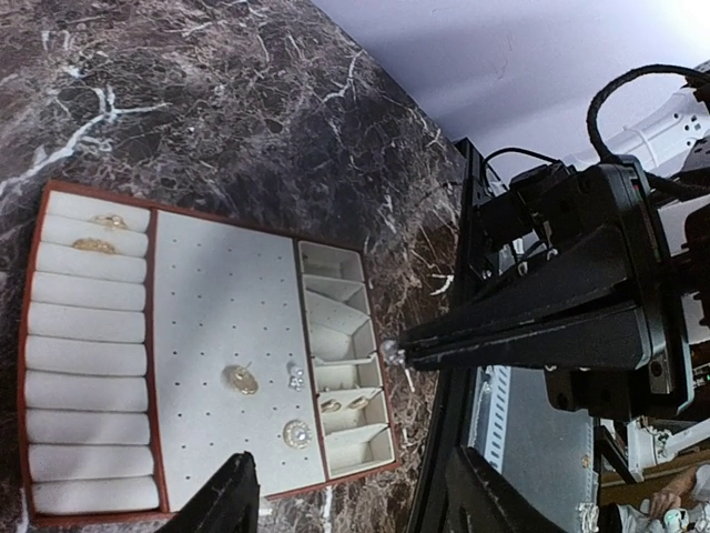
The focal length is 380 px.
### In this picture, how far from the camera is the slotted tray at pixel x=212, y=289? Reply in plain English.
Measured from the camera, the slotted tray at pixel x=212, y=289 is 189 mm away.

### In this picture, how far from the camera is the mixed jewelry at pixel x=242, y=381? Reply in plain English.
Measured from the camera, the mixed jewelry at pixel x=242, y=381 is 175 mm away.

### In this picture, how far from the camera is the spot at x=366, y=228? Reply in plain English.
Measured from the camera, the spot at x=366, y=228 is 332 mm away.

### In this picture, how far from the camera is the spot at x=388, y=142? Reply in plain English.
Measured from the camera, the spot at x=388, y=142 is 420 mm away.

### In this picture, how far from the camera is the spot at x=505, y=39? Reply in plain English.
Measured from the camera, the spot at x=505, y=39 is 485 mm away.

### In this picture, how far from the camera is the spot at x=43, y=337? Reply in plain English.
Measured from the camera, the spot at x=43, y=337 is 125 mm away.

